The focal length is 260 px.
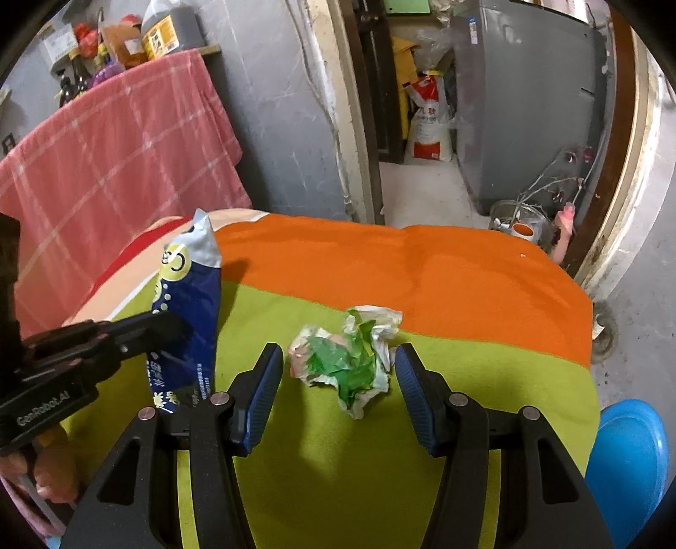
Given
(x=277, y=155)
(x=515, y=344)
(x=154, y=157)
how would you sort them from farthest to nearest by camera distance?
(x=277, y=155) → (x=154, y=157) → (x=515, y=344)

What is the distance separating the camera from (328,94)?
0.411 meters

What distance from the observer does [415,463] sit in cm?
8.2

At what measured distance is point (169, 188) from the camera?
1.152 ft

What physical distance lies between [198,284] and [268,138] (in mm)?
507

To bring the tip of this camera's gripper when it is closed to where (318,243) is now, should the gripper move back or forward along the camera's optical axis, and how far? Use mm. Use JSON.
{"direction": "forward", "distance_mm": 57}

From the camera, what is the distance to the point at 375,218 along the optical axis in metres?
0.708

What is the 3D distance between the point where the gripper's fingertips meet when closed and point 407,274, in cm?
6.2

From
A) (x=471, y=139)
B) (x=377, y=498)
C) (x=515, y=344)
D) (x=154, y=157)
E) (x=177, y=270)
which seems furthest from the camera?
(x=471, y=139)

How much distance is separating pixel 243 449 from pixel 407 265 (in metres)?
0.133

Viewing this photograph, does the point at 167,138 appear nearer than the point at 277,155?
Yes

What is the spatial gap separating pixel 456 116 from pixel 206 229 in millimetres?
1357

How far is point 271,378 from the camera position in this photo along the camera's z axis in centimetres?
9.5

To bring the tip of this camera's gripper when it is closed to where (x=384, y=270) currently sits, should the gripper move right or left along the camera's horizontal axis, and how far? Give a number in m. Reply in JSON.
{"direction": "right", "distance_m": 0.029}

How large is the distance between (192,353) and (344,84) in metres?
0.508

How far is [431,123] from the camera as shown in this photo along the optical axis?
3.579 feet

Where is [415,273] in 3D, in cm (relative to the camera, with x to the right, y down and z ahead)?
(4.8, -0.5, 14.9)

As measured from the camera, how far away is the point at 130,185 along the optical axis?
28.0 cm

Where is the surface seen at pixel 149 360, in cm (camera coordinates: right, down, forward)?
(-10.4, 4.4, 11.4)

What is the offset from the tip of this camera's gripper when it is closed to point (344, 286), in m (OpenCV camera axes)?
(0.004, -0.034, 0.025)

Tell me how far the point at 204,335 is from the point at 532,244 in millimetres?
245

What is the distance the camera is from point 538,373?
8.8 cm

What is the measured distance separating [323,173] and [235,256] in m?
0.439

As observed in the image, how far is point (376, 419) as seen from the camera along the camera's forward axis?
0.099 meters

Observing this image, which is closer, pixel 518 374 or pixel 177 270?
pixel 518 374

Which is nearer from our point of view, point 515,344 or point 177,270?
point 515,344

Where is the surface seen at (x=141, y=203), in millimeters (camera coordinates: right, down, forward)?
(-302, -121, 307)
